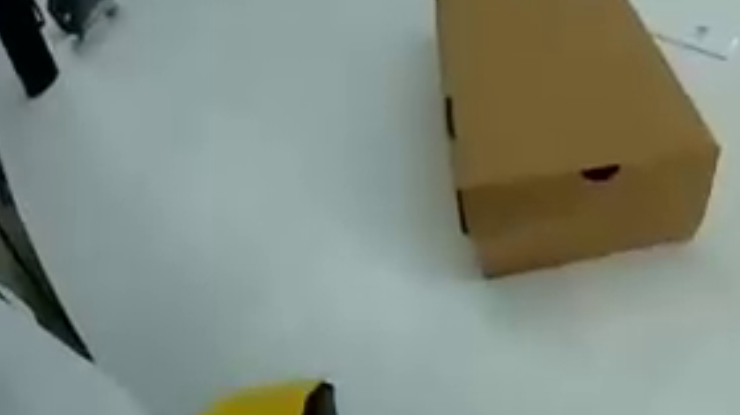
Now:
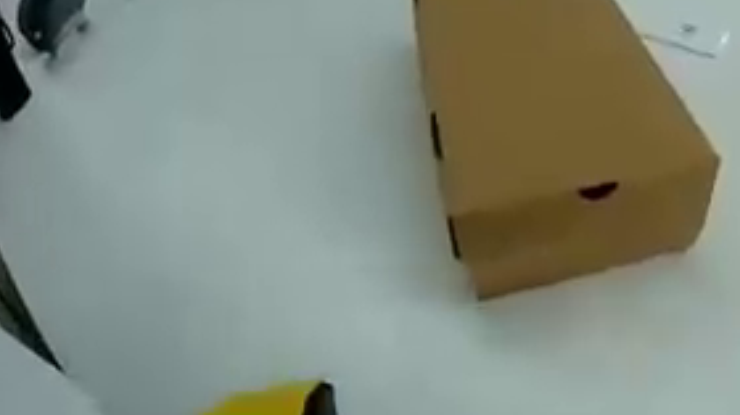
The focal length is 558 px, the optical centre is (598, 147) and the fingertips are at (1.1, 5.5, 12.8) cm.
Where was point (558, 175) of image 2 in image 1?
[565, 158]
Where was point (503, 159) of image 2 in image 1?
[514, 142]
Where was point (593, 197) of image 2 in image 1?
[595, 178]
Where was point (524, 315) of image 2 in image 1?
[530, 294]
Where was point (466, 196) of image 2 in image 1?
[476, 172]
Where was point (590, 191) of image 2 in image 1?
[593, 172]
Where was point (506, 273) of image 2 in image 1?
[511, 251]
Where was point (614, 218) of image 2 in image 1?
[617, 201]
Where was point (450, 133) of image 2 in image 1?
[463, 115]
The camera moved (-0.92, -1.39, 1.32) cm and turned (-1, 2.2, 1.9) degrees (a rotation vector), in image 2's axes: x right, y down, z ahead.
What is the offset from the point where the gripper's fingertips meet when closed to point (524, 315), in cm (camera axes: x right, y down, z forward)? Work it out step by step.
In image 1: (530, 294)
Lens distortion: too large to triangulate
Depth ~ 33.9 cm
Right of the camera ~ -4.7 cm
Down from the camera ~ 10.6 cm
Offset = (right, down, depth) - fingertips = (-4.7, 10.6, 33.9) - (1.1, 5.5, 12.8) = (-5.8, 5.1, 21.1) cm
Between the fingers? no
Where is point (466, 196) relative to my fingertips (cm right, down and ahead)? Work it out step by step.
In image 1: (476, 172)
Lens distortion: small
Corrected for the turn = (476, 172) rotated by (1, -2.2, -1.9) degrees = (454, 167)
Disparity in y = 167 - 196 = -29 px
Pixels from centre = 167 - 147 = 20 px
Depth = (focal length * move down - pixels from centre * move ahead) / disparity = (558 * (-1.39) - 20 * 1.32) / (-29) = (-775.62 - 26.4) / (-29) = -802.02 / (-29) = 27.7 cm
Right of the camera ~ -6.7 cm
Down from the camera ~ 2.5 cm
Offset = (right, down, depth) - fingertips = (-6.7, 2.5, 27.7) - (1.1, 5.5, 12.8) = (-7.8, -3.0, 14.9) cm
Between the fingers? no
